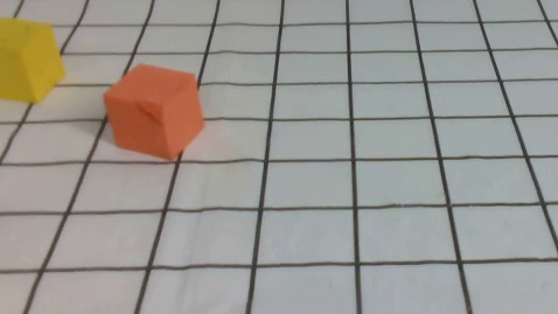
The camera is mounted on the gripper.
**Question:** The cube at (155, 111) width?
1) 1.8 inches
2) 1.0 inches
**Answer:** 1) 1.8 inches

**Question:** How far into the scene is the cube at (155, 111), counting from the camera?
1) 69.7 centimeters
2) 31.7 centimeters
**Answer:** 2) 31.7 centimeters

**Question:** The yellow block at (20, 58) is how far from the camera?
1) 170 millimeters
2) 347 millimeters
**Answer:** 2) 347 millimeters

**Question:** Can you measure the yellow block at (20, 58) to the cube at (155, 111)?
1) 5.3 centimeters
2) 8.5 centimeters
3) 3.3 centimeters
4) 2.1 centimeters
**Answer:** 2) 8.5 centimeters

